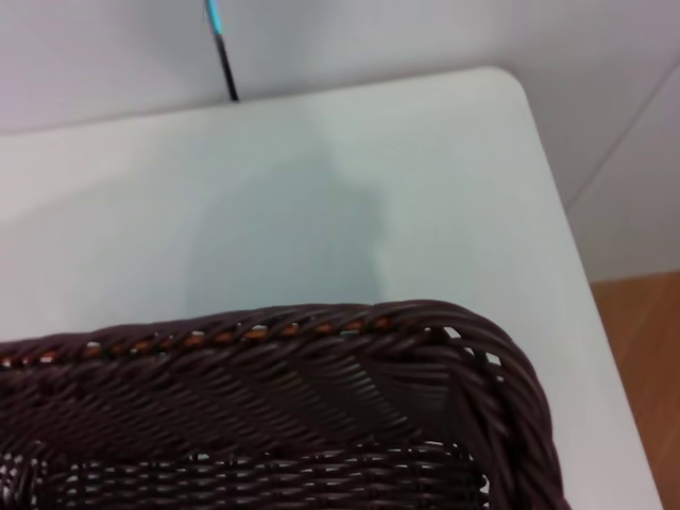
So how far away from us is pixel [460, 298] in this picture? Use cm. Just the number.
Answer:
41.0
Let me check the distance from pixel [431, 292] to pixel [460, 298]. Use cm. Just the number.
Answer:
1.8
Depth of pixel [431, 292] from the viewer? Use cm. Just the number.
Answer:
41.2
